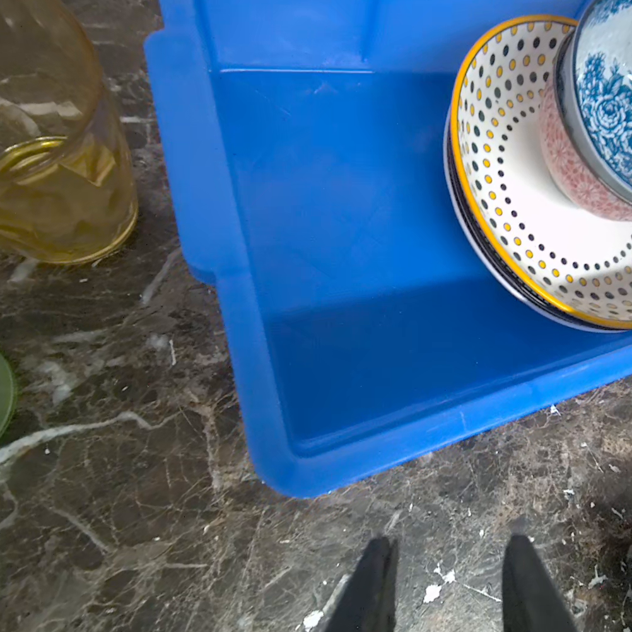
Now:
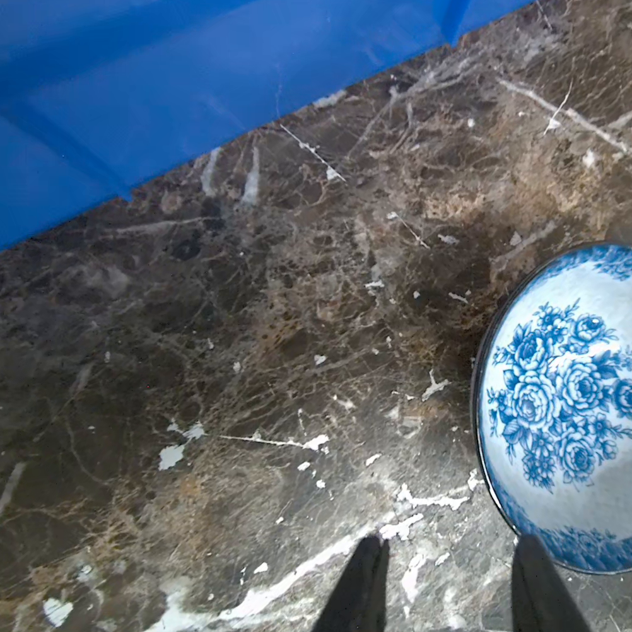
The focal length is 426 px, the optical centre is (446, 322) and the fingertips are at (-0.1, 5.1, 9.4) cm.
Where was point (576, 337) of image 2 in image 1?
out of view
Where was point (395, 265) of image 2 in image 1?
[582, 480]
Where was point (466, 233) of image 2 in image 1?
[625, 467]
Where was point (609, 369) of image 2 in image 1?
out of view
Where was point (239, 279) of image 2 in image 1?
[492, 469]
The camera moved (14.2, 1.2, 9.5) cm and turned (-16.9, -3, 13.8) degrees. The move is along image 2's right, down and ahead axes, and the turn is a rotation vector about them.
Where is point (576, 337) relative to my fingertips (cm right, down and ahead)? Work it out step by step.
In image 1: out of view, so can't triangulate
Depth ≈ 21.0 cm
Right of the camera = (x - centre x) · depth / focal length = (576 - 446) · 21.0 / 426 = 6.4 cm
Down from the camera = (y - centre y) · depth / focal length = (337 - 322) · 21.0 / 426 = 0.7 cm
Offset = (right, down, depth) - fingertips = (6.4, 0.7, 21.0) - (-0.1, 5.1, 9.4) = (6.5, -4.4, 11.6) cm
Would closing now pinch that exact spot? no
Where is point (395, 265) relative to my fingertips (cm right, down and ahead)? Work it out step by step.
In image 1: (582, 480)
Lens distortion: small
With the camera's turn undone = (582, 480) rotated by (16.9, 3, -13.8) degrees = (617, 313)
Disparity in x = 617 - 395 = 222 px
Pixels from centre = 617 - 446 = 171 px
Depth = (focal length · move right - pixels from centre · move ahead) / disparity = (426 · 14.2 - 171 · 9.5) / 222 = (6049.2 - 1624.5) / 222 = 4424.7 / 222 = 19.9 cm
Right of the camera ≈ -2.4 cm
Down from the camera ≈ -2.5 cm
Offset = (right, down, depth) - fingertips = (-2.4, -2.5, 19.9) - (-0.1, 5.1, 9.4) = (-2.3, -7.6, 10.5) cm
Would closing now pinch that exact spot? no
